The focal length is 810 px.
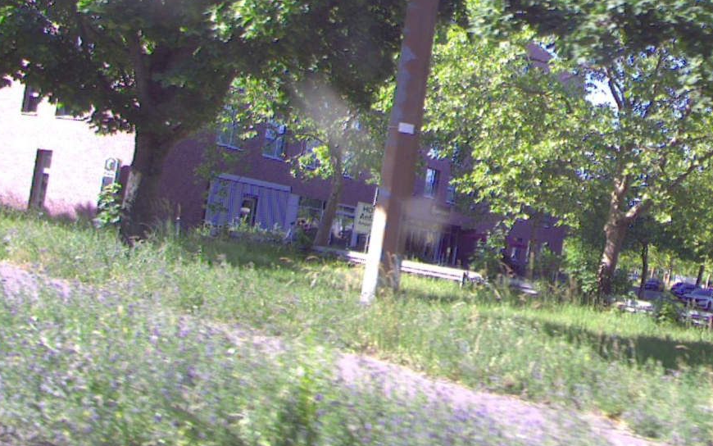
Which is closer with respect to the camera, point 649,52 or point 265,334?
point 649,52

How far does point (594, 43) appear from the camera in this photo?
7.58m

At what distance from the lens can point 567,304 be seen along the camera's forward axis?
21.0 m

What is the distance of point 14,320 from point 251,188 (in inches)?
1569

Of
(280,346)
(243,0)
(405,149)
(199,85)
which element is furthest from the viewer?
(199,85)

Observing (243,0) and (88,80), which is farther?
(88,80)

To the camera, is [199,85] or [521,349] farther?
[199,85]

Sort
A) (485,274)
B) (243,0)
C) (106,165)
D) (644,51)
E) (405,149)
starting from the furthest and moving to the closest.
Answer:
(106,165) → (485,274) → (405,149) → (243,0) → (644,51)

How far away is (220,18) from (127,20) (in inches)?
58.2

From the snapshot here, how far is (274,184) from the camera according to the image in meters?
47.1

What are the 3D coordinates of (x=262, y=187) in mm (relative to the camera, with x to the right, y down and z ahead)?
(-4854, -1858, 46161)

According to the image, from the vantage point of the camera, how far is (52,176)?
4290cm

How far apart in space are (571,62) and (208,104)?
7.94 metres

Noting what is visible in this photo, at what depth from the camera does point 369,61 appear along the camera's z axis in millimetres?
13389

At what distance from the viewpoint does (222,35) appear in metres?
10.9

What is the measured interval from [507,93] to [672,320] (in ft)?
27.0

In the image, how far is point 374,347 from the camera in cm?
927

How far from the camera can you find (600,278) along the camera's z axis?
2190 centimetres

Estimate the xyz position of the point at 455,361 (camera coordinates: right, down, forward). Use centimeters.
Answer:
(100, 134, 806)

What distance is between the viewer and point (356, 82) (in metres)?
14.5

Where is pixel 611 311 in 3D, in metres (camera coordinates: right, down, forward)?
(6.93, 2.33, 21.16)

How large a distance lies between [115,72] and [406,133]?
22.7ft

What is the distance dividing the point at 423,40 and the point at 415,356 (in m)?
4.28
